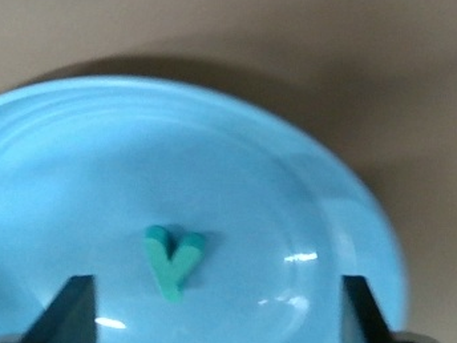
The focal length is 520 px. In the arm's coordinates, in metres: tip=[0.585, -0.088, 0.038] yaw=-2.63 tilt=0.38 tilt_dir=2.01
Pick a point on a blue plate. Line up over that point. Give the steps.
Blue plate: at (39, 188)
Spot straight below the gripper: (227, 209)
Offset right in the picture ≈ -0.073 m
Offset up in the picture ≈ 0.010 m
Picture right, in the arm's axes = (cos(yaw), sin(yaw)) = (cos(-2.63), sin(-2.63)) = (-0.872, -0.490)
Picture up, in the arm's axes = (-sin(yaw), cos(yaw)) = (0.490, -0.872)
Move = offset right × picture right + offset up × picture up = -0.073 × (-0.872, -0.490) + 0.010 × (0.490, -0.872) = (0.069, 0.027) m
Goal = tip + move = (0.585, -0.088) + (0.069, 0.027) = (0.654, -0.061) m
Length of the move = √(0.069² + 0.027²) = 0.074 m
Lined up before the move (within 0.02 m)? 0.074 ≥ 0.02, so no
